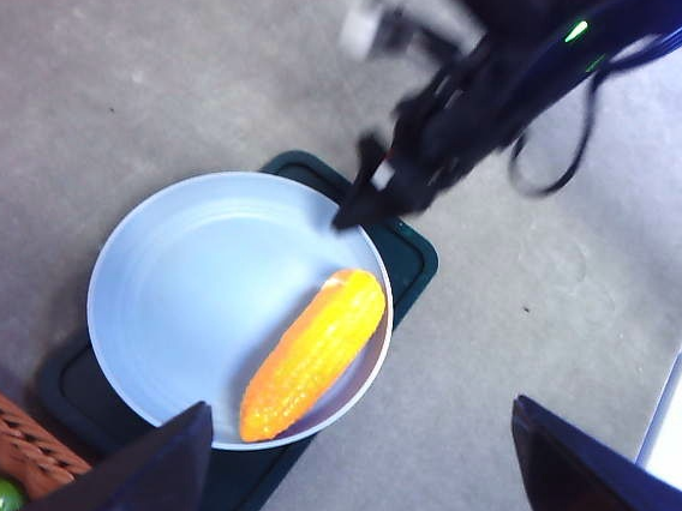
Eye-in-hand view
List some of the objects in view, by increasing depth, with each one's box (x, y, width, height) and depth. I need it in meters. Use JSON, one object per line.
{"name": "yellow corn cob", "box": [240, 270, 145, 171], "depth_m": 0.353}
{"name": "light blue plate", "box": [88, 173, 305, 277], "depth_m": 0.401}

